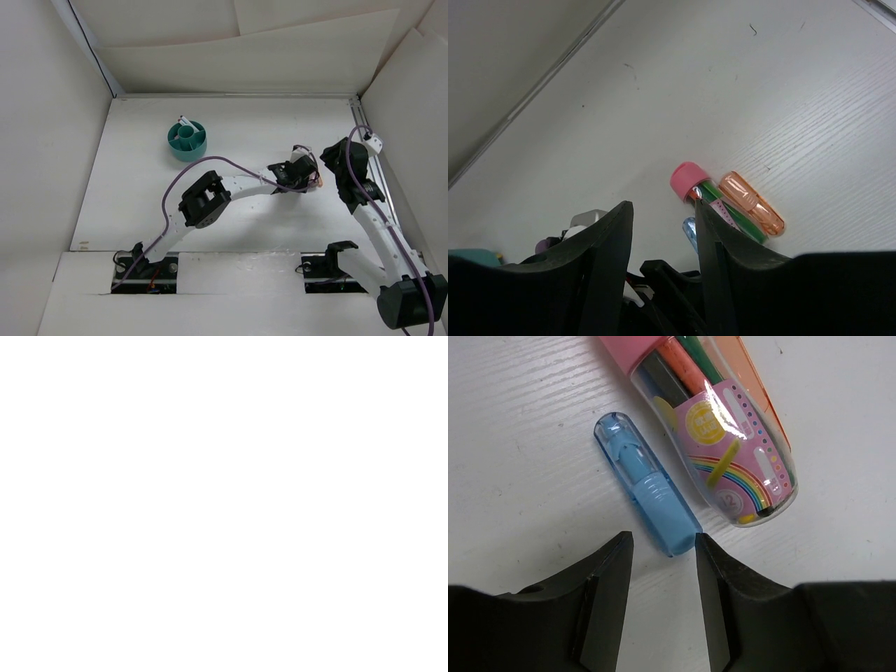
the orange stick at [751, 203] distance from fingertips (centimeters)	17.5
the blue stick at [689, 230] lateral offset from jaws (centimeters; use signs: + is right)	2.5
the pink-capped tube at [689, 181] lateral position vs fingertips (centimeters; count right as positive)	2.4
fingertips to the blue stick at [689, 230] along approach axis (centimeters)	7.3
